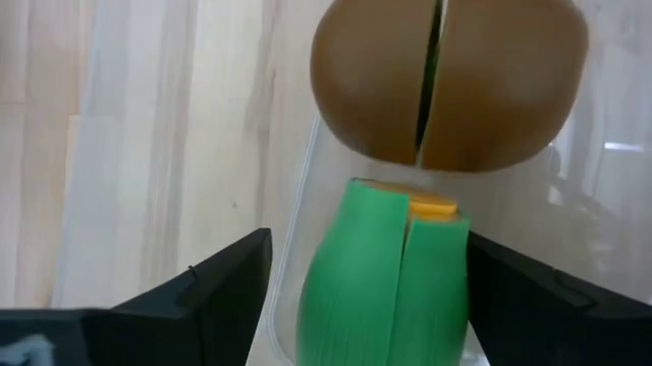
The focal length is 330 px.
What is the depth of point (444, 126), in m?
0.074
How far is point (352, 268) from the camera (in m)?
0.080
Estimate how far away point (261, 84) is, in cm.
14.6
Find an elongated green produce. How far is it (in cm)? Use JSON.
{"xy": [383, 306], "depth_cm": 7.8}
